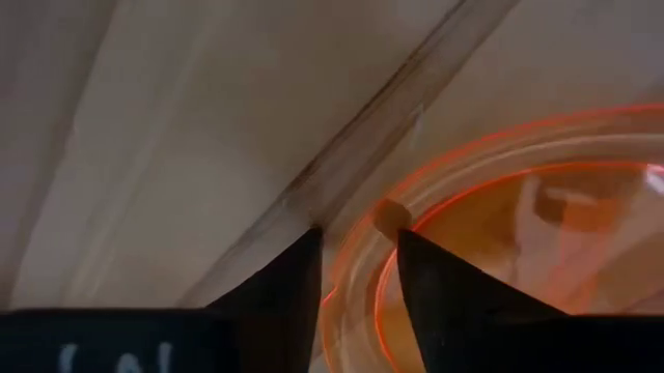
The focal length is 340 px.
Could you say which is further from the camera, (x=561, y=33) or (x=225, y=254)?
(x=225, y=254)

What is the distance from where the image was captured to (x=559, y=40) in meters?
0.07

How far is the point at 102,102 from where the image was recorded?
0.232ft

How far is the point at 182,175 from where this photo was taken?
0.08 meters

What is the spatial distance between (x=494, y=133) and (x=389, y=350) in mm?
98

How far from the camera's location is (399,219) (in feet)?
0.33

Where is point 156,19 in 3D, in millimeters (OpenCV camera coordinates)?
(-34, -32, 63)

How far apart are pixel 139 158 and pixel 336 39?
51 millimetres

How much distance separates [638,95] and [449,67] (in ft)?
0.16

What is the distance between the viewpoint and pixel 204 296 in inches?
4.25

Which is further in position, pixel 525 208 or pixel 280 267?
pixel 525 208

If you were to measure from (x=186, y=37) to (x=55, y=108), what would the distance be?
0.03 meters

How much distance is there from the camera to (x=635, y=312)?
0.13 metres

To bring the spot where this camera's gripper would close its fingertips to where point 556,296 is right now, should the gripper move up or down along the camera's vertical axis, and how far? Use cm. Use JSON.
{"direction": "down", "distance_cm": 2.1}

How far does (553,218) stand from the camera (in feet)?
0.34

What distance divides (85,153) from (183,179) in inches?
0.83

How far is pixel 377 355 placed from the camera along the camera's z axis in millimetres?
139

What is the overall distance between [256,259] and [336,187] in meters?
0.03

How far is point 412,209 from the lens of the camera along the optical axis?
0.10 meters

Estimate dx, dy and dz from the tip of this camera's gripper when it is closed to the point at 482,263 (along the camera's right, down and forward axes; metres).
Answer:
(0.039, 0.006, 0.001)

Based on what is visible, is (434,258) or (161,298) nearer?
(434,258)

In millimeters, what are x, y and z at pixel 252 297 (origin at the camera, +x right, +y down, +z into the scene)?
(-15, 20, 63)

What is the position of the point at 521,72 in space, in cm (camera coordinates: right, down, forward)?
(4.2, -2.7, 7.5)

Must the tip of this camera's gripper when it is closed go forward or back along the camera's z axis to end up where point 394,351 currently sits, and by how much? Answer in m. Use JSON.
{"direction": "forward", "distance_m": 0.029}

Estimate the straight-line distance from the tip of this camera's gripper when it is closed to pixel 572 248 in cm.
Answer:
6.9
